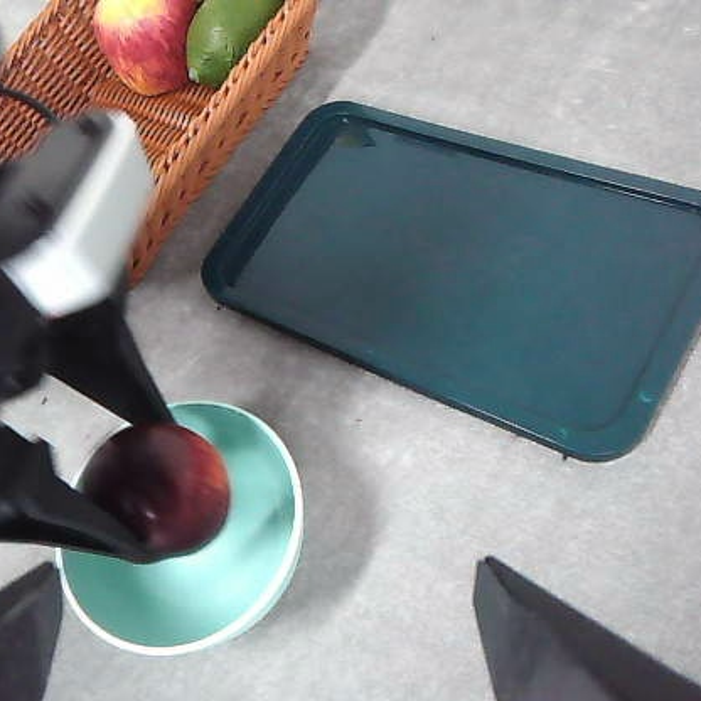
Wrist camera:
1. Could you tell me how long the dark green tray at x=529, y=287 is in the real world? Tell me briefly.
Estimated 27 cm.
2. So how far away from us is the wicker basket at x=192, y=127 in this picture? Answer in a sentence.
The depth is 45 cm.
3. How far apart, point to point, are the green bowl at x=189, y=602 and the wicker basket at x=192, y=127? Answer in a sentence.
I'd say 27 cm.
